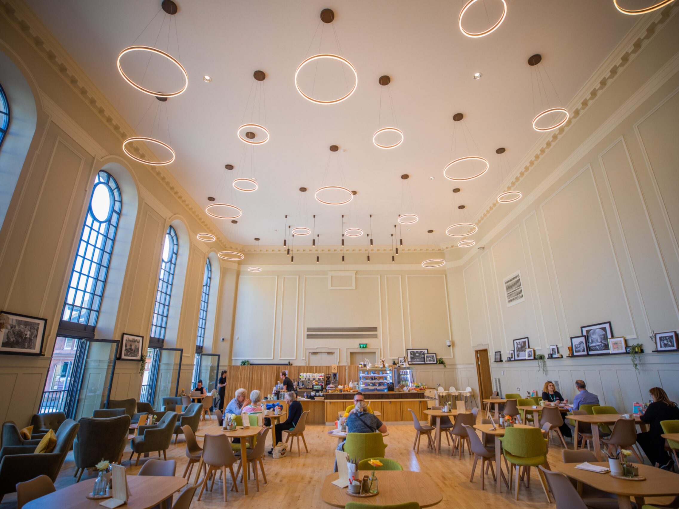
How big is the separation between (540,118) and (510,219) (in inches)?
193

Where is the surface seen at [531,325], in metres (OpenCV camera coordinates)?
(5.62, 2.08, 10.26)

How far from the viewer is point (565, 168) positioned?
8662 millimetres

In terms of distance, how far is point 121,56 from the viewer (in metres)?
5.13

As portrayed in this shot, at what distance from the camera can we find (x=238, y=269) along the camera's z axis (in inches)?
650

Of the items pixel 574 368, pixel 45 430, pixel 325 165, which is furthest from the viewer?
pixel 325 165

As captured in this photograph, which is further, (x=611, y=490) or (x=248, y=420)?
(x=248, y=420)

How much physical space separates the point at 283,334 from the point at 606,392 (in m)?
11.7

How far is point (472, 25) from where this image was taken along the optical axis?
5984mm

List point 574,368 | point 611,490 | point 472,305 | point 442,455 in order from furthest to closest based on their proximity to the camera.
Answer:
point 472,305 → point 574,368 → point 442,455 → point 611,490

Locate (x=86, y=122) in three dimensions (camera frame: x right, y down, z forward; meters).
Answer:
(-5.42, -2.83, 7.38)

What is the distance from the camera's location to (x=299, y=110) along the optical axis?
8206 millimetres

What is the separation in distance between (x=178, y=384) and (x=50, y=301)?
574cm

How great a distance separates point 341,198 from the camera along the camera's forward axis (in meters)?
9.42

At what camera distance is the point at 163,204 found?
10.8 m

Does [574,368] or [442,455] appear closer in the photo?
[442,455]

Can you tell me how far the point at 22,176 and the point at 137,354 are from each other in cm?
530

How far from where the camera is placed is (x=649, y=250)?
6.36m

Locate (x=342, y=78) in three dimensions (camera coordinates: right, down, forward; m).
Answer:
(0.06, -3.63, 7.20)

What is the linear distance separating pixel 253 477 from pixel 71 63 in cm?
836

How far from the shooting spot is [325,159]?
10.2 metres

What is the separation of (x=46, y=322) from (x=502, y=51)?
999 centimetres
